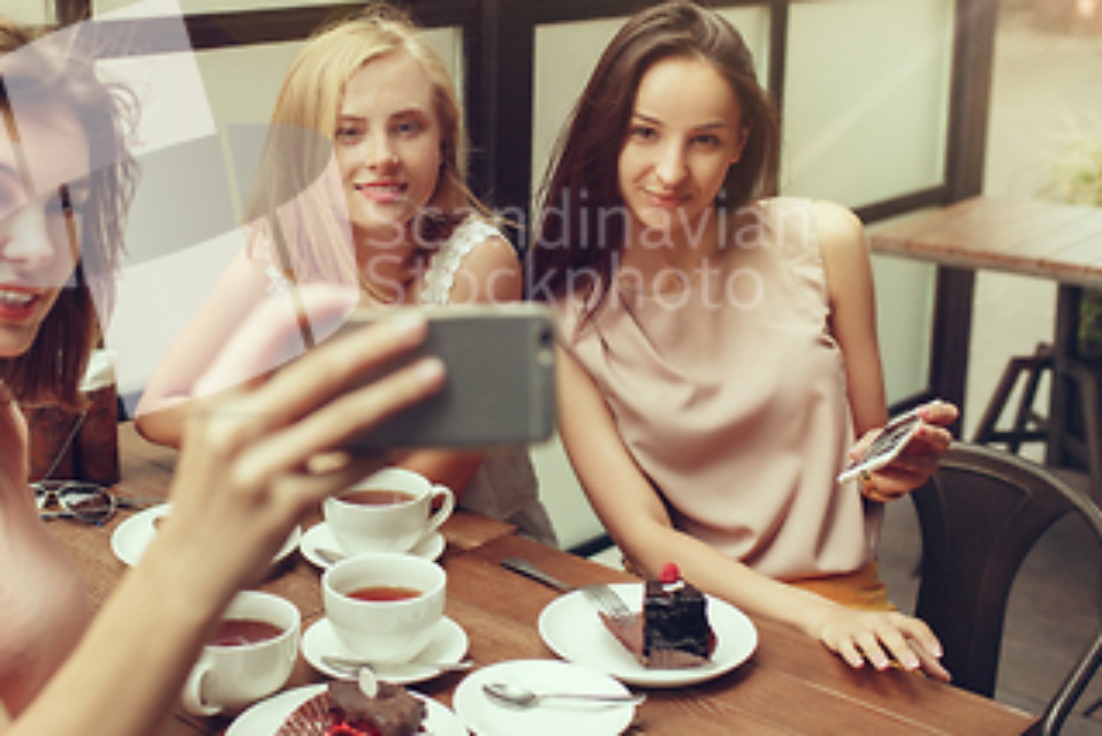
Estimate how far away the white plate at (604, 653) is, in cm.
125.5
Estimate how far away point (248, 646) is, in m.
1.134
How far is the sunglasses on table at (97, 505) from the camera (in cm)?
165.5
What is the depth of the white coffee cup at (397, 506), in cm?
143.8
